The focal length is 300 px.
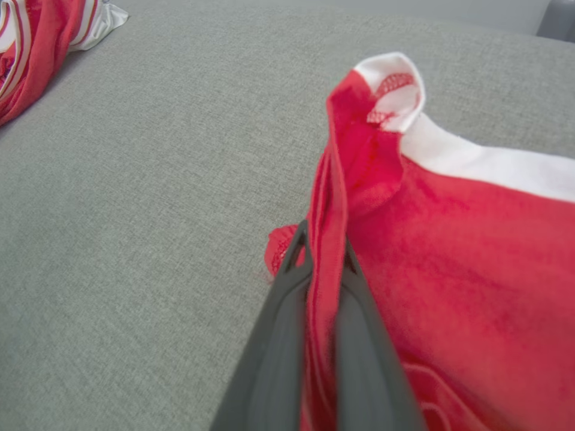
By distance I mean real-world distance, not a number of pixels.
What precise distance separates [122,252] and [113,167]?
0.244ft

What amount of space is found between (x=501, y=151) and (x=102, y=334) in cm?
24.0

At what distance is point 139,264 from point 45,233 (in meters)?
0.096

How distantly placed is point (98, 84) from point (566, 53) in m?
0.390

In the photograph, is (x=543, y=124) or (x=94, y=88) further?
(x=94, y=88)

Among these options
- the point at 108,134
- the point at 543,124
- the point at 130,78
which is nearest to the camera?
the point at 543,124

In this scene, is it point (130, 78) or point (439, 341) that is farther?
point (130, 78)

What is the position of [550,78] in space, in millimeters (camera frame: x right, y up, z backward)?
(162, 86, -158)

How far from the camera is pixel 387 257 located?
130 mm

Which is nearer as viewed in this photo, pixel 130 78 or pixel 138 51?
pixel 130 78

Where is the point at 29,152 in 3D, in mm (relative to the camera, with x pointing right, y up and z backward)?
(-233, 57, -282)

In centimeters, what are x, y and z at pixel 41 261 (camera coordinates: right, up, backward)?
(-16.7, -3.2, -21.4)

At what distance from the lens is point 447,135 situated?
5.99 inches

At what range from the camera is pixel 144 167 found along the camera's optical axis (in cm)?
21.8

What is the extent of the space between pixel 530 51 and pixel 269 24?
0.215 m

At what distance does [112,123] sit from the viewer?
25.6cm

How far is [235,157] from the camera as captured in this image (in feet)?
0.642

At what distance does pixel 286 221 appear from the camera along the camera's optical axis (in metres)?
0.163

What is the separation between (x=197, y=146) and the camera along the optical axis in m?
0.211

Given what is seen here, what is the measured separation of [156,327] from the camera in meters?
0.163

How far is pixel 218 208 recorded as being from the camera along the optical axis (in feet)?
0.597

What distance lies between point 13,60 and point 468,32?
0.432 meters

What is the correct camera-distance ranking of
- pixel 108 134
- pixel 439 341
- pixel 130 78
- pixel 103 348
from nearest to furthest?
pixel 439 341 → pixel 103 348 → pixel 108 134 → pixel 130 78
